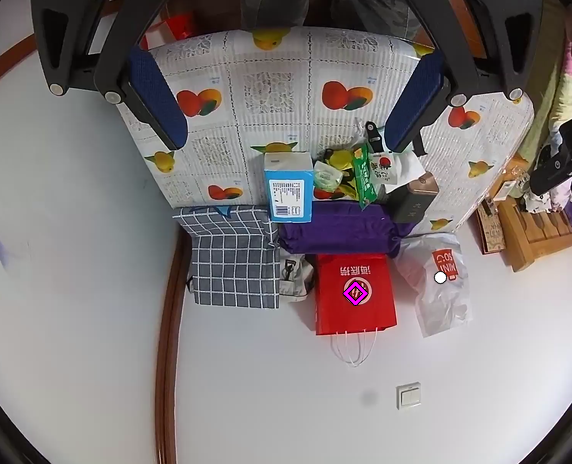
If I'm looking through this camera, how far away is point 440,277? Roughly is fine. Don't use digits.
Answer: fifty-seven centimetres
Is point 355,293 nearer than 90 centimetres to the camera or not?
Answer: yes
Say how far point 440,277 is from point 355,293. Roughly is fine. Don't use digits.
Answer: twenty-seven centimetres
